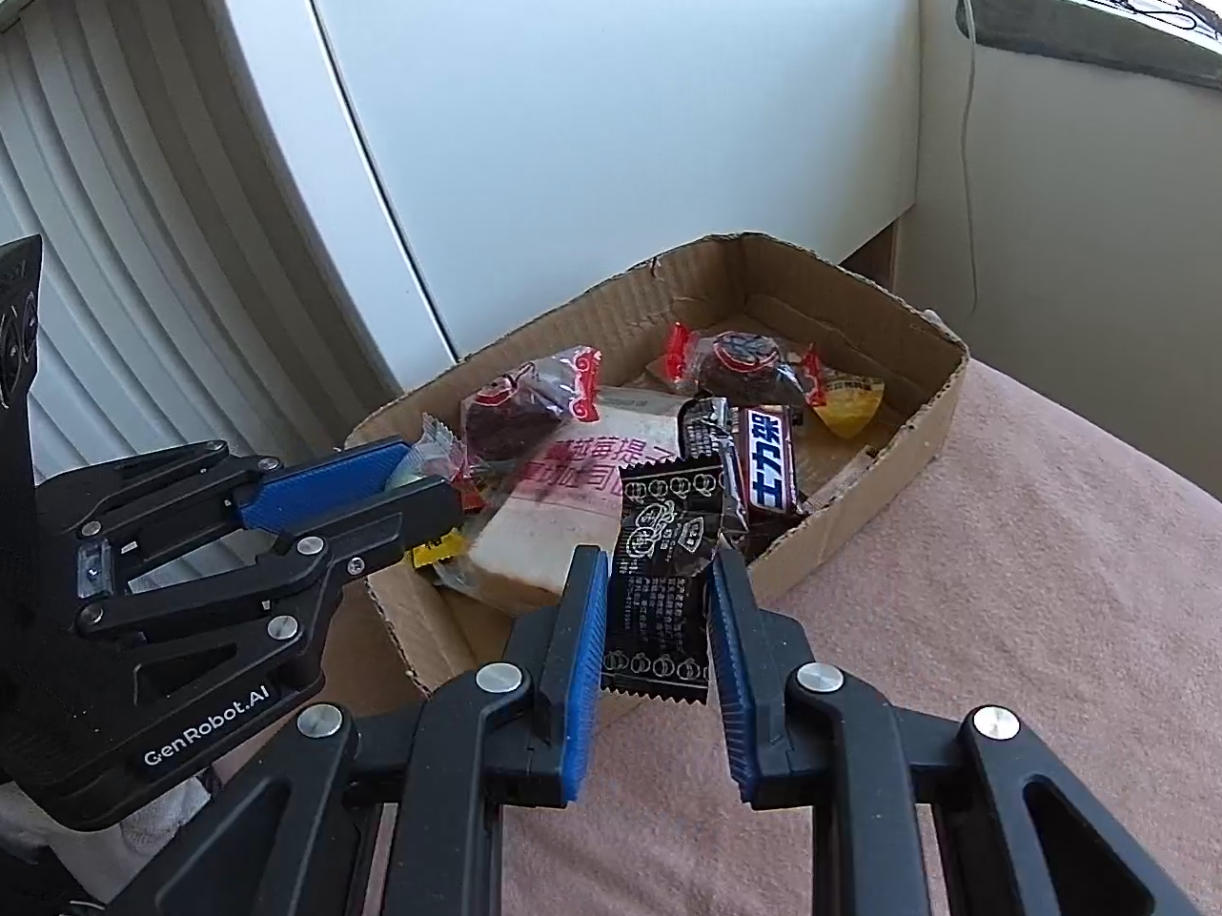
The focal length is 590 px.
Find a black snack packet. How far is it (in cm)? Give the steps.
Pixel: (670, 509)
Endpoints: (654, 696), (672, 461)
Apparent size = sqrt((672 - 654)**2 + (696 - 461)**2) = 236 px
True size ~ 5.1 cm
Distance from the camera = focal length * true size / apparent size = 590 * 5.1 / 236 = 12.8 cm
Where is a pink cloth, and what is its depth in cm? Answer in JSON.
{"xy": [675, 909], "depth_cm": 14.8}
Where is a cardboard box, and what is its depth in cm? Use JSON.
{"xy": [749, 281], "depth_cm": 34.7}
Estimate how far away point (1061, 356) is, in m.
0.60
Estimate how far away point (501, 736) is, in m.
0.07
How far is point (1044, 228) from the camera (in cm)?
53.8
